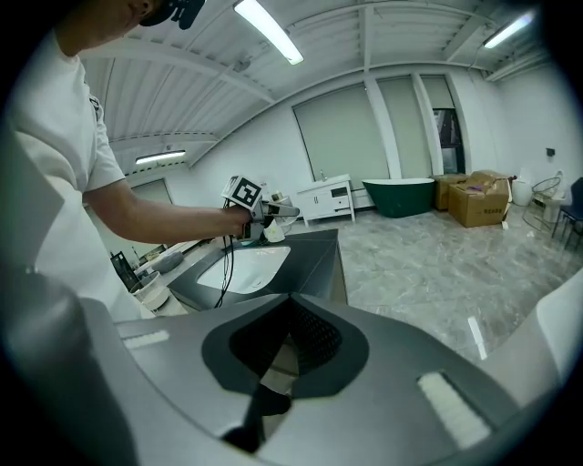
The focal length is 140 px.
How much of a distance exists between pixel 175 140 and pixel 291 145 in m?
2.554

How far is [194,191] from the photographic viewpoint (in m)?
4.193

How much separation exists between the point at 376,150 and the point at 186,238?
3.128m

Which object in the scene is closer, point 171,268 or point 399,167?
point 399,167

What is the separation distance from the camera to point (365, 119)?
2048 millimetres

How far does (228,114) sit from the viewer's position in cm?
235.1

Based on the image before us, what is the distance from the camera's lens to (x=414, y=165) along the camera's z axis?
1996mm

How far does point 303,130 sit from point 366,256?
2.709 meters

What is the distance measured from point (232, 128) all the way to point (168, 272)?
390.5cm

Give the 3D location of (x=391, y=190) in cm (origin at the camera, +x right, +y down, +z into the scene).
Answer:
(149.1, -57.5, 177.1)

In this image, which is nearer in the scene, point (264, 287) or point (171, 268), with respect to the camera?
point (264, 287)

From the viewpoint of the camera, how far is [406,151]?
6.424 ft

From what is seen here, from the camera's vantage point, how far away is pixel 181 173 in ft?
12.435

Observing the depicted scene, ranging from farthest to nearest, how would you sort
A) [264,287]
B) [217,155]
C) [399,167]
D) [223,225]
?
[217,155] > [399,167] > [264,287] > [223,225]

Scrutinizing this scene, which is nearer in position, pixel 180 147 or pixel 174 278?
pixel 174 278

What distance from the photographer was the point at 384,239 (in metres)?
1.580

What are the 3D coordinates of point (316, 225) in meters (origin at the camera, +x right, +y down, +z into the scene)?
(0.492, -0.072, 2.730)

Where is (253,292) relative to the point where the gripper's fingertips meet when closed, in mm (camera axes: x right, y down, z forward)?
(-107, 138, 275)

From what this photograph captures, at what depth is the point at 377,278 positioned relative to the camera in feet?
3.618

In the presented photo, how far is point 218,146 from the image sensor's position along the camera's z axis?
3323 millimetres

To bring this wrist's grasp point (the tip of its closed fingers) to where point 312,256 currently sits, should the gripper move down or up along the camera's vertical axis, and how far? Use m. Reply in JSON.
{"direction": "down", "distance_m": 0.043}

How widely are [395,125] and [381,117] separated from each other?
1.112ft

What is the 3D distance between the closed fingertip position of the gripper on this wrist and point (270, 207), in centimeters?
26.1

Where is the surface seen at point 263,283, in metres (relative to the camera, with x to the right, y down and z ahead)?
(-0.097, 0.187, 0.446)

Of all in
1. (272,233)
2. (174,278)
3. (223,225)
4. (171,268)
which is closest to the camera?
(223,225)

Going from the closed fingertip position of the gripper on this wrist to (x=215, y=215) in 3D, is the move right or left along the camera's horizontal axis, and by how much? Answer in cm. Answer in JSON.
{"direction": "left", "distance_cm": 16.7}

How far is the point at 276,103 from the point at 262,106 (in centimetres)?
33.7
